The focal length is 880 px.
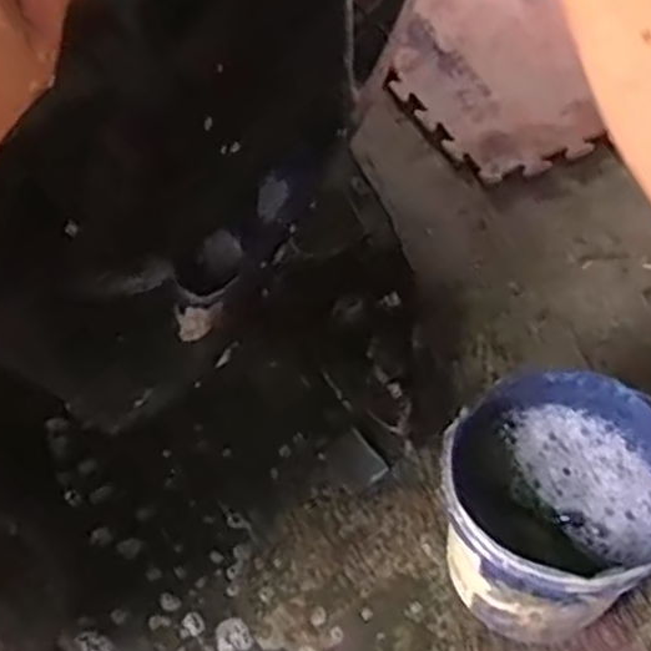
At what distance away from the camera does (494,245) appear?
1.31 m

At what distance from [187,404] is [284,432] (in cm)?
12.8

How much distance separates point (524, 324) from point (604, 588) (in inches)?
20.10

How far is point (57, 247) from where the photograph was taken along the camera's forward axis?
1005mm

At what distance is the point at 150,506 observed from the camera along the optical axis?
1062 mm

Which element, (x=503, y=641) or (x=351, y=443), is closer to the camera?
(x=503, y=641)

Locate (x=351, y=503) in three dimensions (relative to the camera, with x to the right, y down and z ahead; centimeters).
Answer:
(3.1, 21.4, 106.2)

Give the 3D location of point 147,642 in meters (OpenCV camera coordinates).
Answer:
(-0.195, 0.348, 0.972)

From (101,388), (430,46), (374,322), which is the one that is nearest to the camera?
(101,388)

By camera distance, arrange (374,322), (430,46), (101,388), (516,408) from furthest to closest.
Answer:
(430,46)
(374,322)
(101,388)
(516,408)

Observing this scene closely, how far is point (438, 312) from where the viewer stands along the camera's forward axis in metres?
1.25

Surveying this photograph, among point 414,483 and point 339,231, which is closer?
point 414,483

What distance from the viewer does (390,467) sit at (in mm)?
1076

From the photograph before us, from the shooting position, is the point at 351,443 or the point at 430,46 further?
the point at 430,46

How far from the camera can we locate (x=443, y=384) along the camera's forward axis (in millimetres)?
1194

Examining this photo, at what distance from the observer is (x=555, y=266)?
4.037 ft

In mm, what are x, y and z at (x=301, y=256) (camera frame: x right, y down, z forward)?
(-33, -94, 1207)

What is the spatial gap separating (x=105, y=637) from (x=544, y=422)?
1.739ft

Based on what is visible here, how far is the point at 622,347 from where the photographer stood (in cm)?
111.5

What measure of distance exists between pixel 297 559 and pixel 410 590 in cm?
13.6

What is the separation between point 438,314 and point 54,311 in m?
0.52

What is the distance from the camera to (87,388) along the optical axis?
1055mm

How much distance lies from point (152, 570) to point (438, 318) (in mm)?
513
